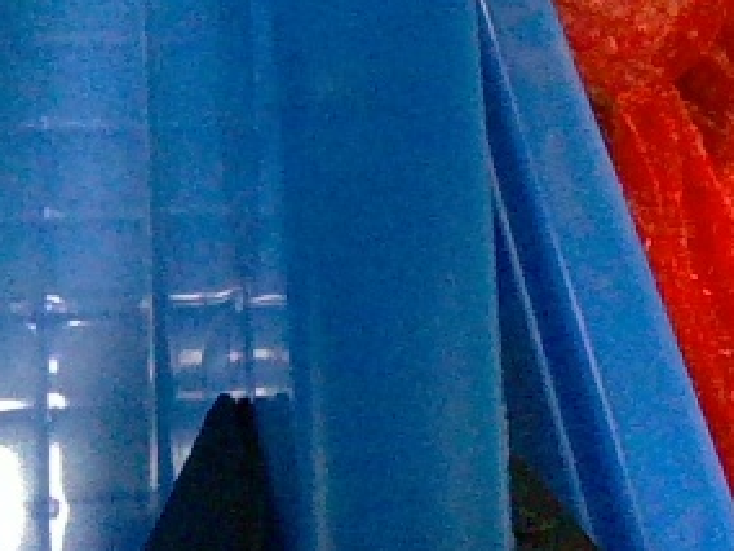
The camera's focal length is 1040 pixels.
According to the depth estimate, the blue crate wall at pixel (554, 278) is 0.19 m from the camera.
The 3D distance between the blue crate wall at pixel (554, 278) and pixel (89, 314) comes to 0.10 m.
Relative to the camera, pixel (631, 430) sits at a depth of 0.18 m.
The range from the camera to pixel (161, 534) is 0.08 m.
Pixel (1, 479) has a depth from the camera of 0.22 m.
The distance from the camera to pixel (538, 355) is 0.18 m.
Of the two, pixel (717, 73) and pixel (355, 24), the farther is pixel (717, 73).
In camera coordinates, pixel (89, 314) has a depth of 0.23 m.
